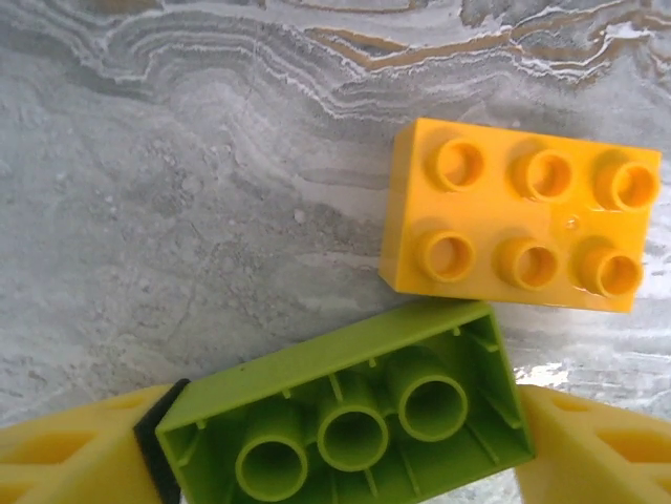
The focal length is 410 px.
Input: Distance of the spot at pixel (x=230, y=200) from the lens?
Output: It's roughly 90 millimetres from the lens.
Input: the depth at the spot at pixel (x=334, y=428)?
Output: The depth is 80 millimetres.
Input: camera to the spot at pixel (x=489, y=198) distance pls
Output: 75 millimetres from the camera.
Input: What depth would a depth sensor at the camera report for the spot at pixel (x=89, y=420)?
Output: Approximately 73 millimetres.
